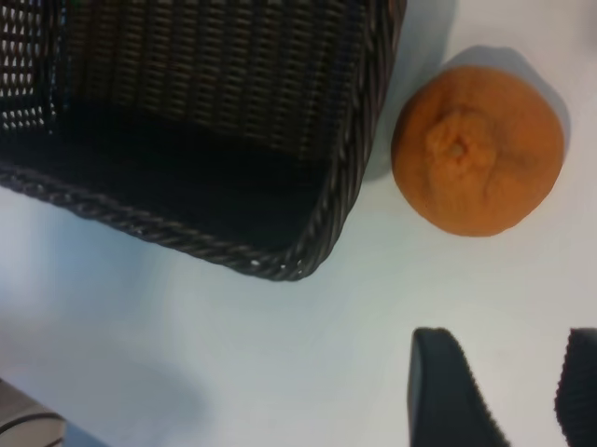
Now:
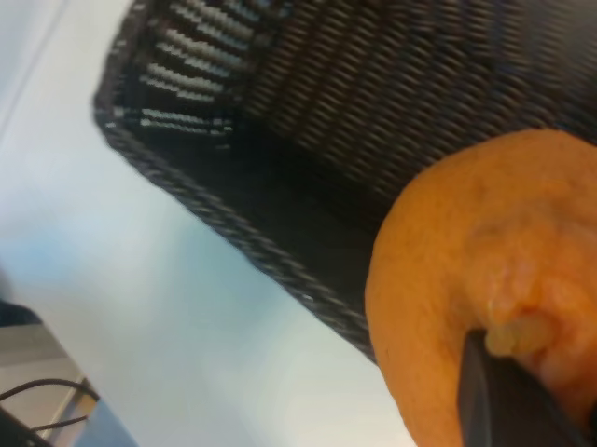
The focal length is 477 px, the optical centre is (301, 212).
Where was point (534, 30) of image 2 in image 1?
out of view
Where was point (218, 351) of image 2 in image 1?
[143, 326]
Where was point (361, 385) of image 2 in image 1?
[266, 305]
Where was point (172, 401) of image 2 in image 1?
[119, 386]
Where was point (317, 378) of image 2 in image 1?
[230, 315]
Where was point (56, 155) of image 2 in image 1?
out of view
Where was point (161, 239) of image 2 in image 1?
[60, 248]
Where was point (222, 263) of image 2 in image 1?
[119, 248]
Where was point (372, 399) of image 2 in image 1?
[278, 313]
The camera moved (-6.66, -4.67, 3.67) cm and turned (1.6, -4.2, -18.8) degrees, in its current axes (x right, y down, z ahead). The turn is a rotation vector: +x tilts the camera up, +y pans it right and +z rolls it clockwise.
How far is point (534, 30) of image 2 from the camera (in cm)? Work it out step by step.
Same point in image 1: out of view, so can't triangulate
Depth by eye: about 27.9 cm
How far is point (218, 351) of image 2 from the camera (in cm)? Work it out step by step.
Same point in image 1: (143, 326)
Lens distortion: small
With the camera's turn undone = (143, 326) rotated by (-1.6, 4.2, 18.8) degrees = (150, 287)
Parallax in x = 150 - 218 = -68 px
Pixels from centre = 150 - 301 = -151 px
Depth = (focal length * move right - pixels from centre * move ahead) / parallax = (477 * (-6.66) - (-151) * 3.67) / (-68) = (-3176.82 - (-554.17)) / (-68) = -2622.65 / (-68) = 38.6 cm
